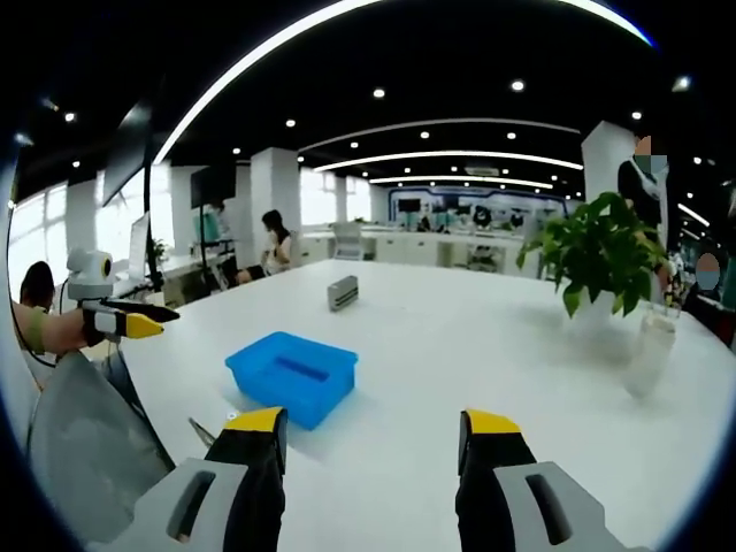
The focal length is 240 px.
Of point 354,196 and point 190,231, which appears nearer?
point 190,231

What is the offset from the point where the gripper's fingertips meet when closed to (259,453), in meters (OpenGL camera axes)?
(-0.043, 0.007, 0.061)

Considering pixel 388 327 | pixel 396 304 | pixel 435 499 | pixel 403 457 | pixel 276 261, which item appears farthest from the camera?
pixel 276 261

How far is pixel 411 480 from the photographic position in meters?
0.188

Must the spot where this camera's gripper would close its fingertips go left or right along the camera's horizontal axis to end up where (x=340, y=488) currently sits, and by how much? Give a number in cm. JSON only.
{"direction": "left", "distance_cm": 3.3}

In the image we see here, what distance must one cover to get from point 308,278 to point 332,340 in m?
0.546

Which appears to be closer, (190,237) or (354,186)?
(190,237)

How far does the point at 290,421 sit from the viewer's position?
0.872 ft

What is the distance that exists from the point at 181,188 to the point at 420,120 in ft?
13.668

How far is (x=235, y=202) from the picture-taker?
3917 millimetres

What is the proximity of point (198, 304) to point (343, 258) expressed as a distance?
8.529 feet

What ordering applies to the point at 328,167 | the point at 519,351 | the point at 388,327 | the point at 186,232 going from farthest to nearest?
the point at 328,167, the point at 186,232, the point at 388,327, the point at 519,351

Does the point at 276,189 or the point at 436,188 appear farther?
the point at 436,188

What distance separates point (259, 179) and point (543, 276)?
444.8 centimetres

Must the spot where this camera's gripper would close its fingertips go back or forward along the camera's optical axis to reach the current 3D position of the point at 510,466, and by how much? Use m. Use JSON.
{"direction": "back", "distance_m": 0.073}

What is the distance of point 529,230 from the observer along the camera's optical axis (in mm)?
2635

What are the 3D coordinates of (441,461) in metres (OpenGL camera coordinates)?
(0.074, -0.176, -0.206)

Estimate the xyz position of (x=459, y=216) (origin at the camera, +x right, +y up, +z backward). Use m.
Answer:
(1.929, 1.720, -4.867)

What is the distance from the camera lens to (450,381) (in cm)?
34.2

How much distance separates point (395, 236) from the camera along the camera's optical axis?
285.6 cm

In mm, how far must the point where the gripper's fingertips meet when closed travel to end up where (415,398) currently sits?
209

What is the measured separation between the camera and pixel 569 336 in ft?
1.400

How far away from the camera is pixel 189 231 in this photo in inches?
132.44

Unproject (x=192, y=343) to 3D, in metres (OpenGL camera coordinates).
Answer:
(-0.404, -0.108, -0.437)

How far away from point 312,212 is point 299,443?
19.082ft

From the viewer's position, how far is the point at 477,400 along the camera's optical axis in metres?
0.293

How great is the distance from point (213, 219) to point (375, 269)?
56.32 inches
